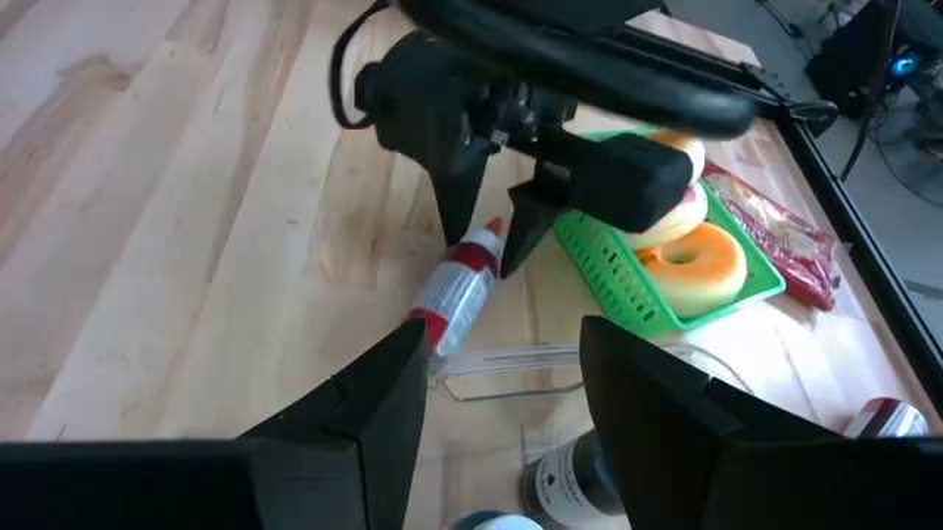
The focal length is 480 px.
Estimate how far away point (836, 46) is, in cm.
286.3
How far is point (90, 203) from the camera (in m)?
0.259
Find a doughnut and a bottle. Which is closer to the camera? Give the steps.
Doughnut: pixel (696, 267), depth ≈ 30.6 cm
Bottle: pixel (450, 302), depth ≈ 25.8 cm
Depths: 25.8 < 30.6
Closer to the camera: bottle
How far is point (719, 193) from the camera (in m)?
0.420
